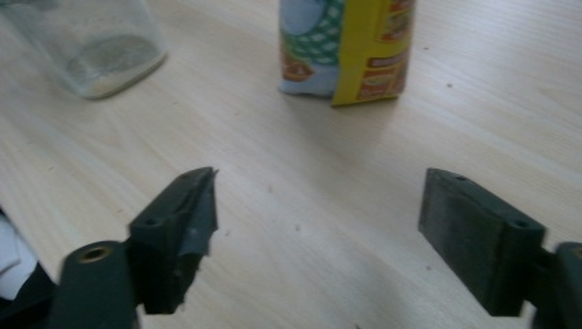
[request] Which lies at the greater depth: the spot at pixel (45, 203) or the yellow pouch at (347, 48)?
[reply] the spot at pixel (45, 203)
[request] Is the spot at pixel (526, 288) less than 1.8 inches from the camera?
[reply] nope
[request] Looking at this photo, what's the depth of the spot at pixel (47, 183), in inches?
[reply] about 6.6 inches
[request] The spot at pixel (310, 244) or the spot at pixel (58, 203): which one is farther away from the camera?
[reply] the spot at pixel (58, 203)
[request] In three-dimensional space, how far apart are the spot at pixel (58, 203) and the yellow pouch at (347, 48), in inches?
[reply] about 6.7 inches
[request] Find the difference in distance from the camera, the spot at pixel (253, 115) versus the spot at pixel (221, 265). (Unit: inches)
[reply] about 2.0 inches
